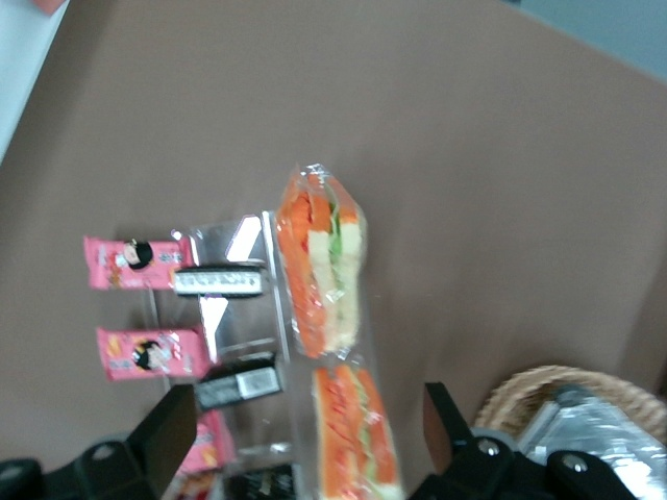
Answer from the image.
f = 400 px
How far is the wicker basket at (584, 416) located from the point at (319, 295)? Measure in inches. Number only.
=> 13.7
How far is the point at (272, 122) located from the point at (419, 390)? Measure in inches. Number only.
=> 14.8
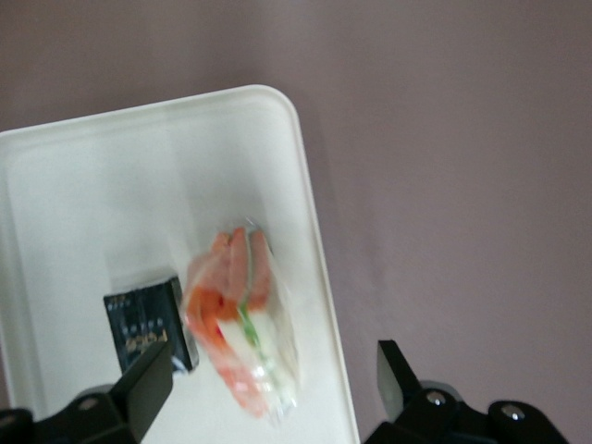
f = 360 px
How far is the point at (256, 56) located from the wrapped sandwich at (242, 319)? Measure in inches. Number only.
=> 8.9
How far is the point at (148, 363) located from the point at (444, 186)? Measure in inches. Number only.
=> 10.5
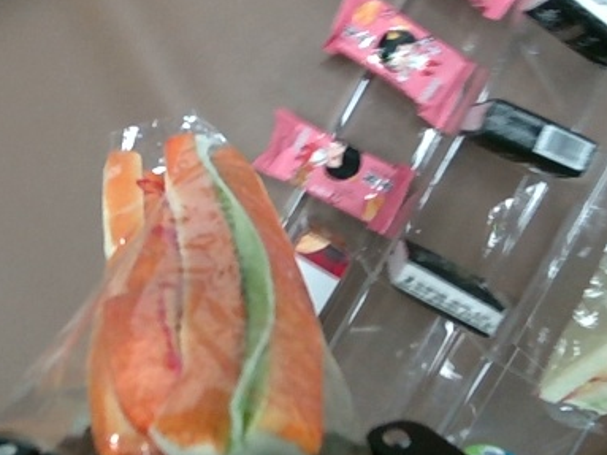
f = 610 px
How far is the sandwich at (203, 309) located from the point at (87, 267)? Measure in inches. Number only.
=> 19.3
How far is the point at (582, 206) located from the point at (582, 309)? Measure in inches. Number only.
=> 6.8
